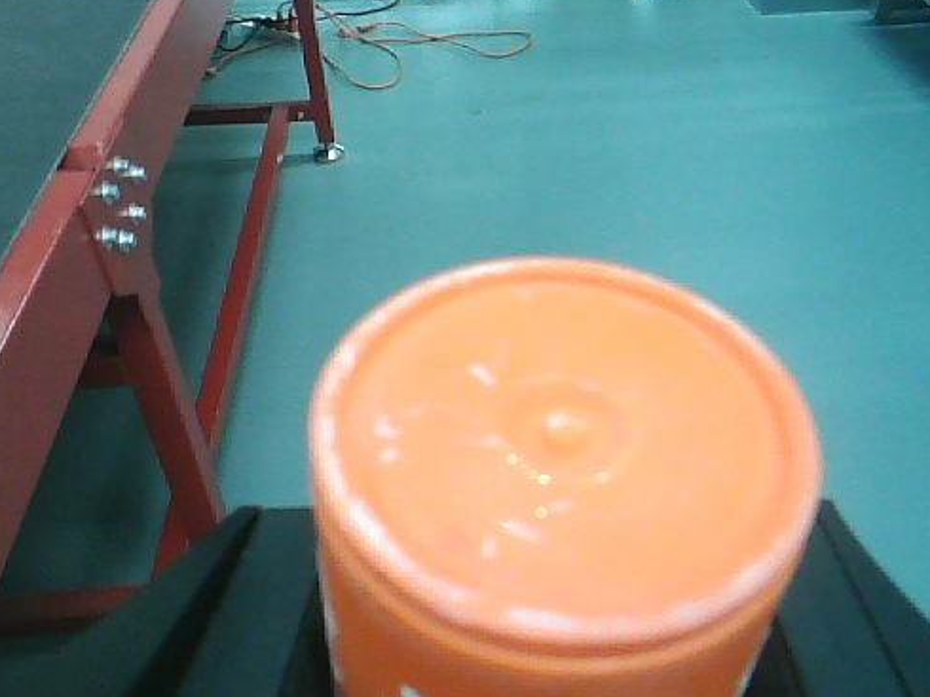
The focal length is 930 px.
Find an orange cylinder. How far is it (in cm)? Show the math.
Pixel: (564, 456)
Endpoints: (317, 526), (809, 526)
Size in the image = 809 - 317 = 492 px
Physical size ≈ 4.4 cm
Distance = focal length × physical size / size in the image = 930 × 4.4 / 492 = 8.3 cm
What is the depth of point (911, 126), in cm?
233.8
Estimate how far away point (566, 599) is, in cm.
7.7
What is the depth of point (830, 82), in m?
2.519
